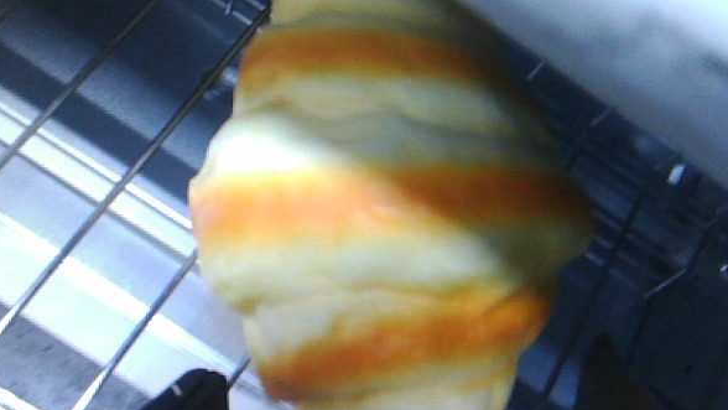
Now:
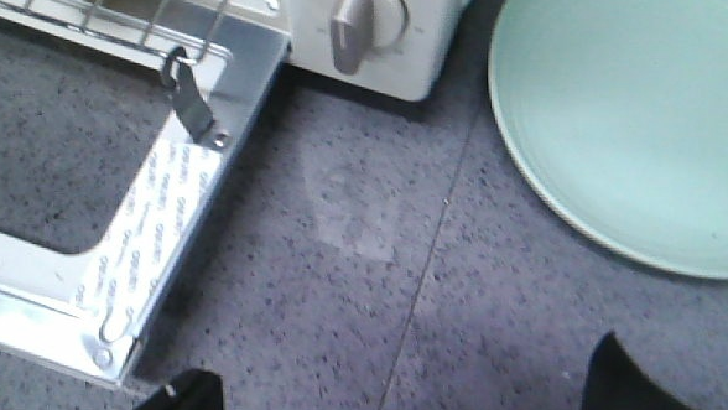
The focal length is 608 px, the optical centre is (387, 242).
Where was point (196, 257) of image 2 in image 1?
out of view
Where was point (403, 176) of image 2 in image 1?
out of view
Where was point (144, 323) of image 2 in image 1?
out of view
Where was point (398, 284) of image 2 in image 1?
out of view
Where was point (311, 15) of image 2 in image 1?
out of view
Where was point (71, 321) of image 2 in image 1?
out of view
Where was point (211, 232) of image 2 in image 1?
out of view
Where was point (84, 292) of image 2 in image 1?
out of view
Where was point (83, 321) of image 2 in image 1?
out of view
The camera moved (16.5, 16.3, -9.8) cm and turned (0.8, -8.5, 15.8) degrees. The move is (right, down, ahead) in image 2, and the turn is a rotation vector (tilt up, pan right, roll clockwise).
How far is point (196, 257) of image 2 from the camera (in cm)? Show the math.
Match in image 1: out of view, so can't triangulate
Depth ≈ 27.4 cm
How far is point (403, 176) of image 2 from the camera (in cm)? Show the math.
Match in image 1: out of view, so can't triangulate
Depth ≈ 29.5 cm
